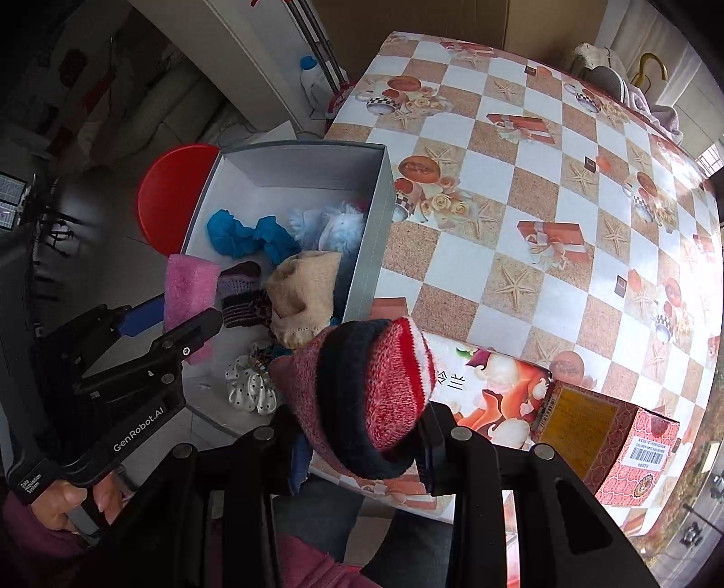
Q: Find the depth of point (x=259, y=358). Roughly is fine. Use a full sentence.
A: The picture puts point (x=259, y=358) at a depth of 27 centimeters.
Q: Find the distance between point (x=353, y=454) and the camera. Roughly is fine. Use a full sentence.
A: Measured from the camera, point (x=353, y=454) is 8 centimeters away.
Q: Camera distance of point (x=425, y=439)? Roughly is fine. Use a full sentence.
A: The distance between the camera and point (x=425, y=439) comes out to 8 centimeters.
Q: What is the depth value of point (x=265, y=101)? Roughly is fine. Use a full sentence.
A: The camera is separated from point (x=265, y=101) by 82 centimeters.
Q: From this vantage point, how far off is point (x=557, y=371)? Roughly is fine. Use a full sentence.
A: Point (x=557, y=371) has a depth from the camera of 26 centimeters.
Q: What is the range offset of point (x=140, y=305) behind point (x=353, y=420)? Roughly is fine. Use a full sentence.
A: The additional distance from the camera to point (x=140, y=305), beyond point (x=353, y=420), is 7 centimeters.
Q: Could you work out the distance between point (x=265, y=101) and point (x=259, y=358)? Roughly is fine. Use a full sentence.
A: Measured in 3D, the distance from point (x=265, y=101) to point (x=259, y=358) is 106 centimeters.
